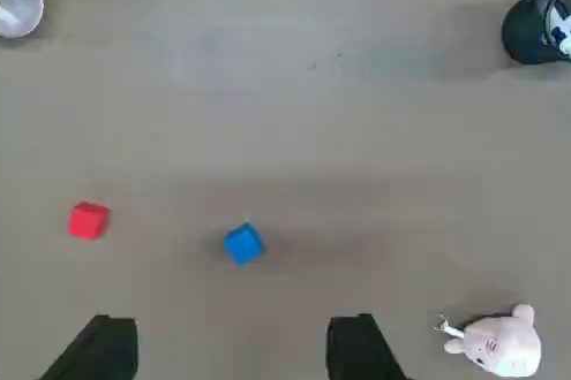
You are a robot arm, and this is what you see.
**Give your best guess for how wide the blue block at pixel (243, 244) is.**
1.7 in

**How far from the camera would you say the blue block at pixel (243, 244) is?**
21.9 in

